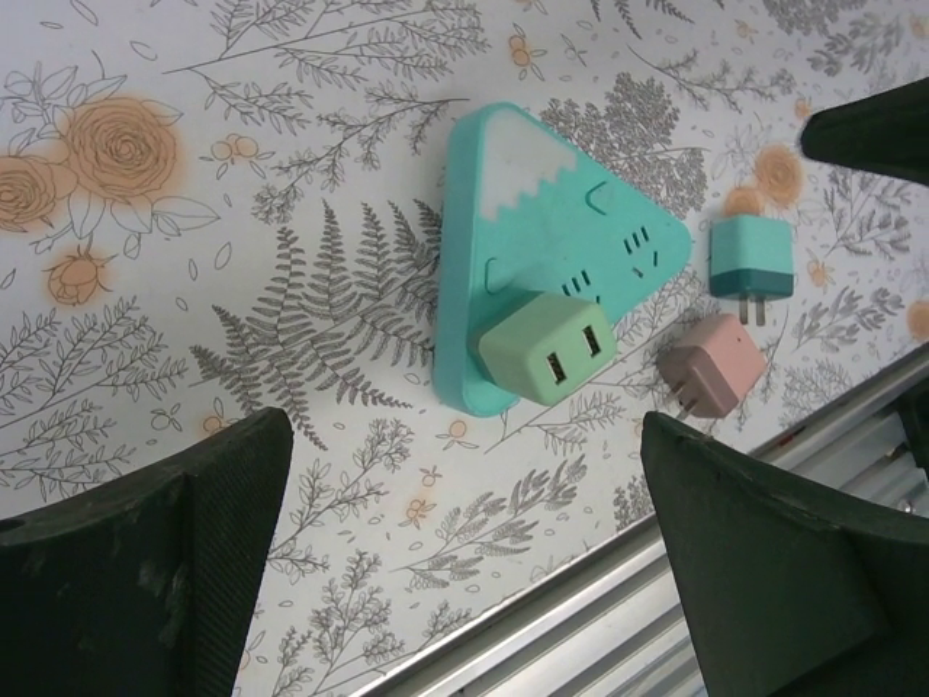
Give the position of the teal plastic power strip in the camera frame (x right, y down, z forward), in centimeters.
(3.6, -5.8, 25.1)
